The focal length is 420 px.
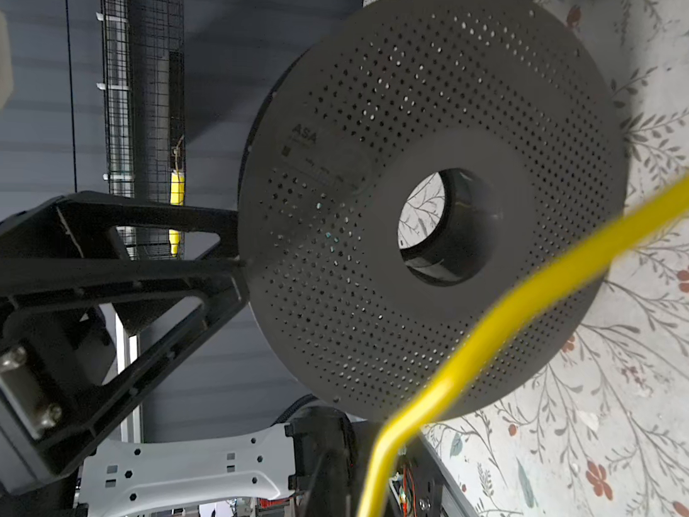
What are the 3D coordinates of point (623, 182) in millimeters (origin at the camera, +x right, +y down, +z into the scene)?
(144, -37, 214)

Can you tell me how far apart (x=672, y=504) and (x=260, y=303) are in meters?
0.215

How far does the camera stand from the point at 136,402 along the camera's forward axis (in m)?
0.142

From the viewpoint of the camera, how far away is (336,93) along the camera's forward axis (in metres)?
0.165

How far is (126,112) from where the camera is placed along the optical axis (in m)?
0.632

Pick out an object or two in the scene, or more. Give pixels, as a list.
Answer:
- dark grey perforated spool (428,193)

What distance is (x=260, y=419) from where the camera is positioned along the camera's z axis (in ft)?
2.678

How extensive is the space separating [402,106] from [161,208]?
4.41 inches

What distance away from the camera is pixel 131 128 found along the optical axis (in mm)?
643

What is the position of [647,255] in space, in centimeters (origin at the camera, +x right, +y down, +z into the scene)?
(15.3, -0.2, 21.2)

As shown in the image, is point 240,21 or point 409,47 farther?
point 240,21

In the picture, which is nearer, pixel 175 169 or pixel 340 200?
pixel 340 200

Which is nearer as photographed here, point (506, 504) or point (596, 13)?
point (596, 13)

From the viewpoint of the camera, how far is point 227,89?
2.224ft

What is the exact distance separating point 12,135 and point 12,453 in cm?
66.2

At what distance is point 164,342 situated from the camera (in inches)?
5.62

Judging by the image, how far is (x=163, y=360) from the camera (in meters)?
0.143

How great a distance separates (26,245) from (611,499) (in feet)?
1.005
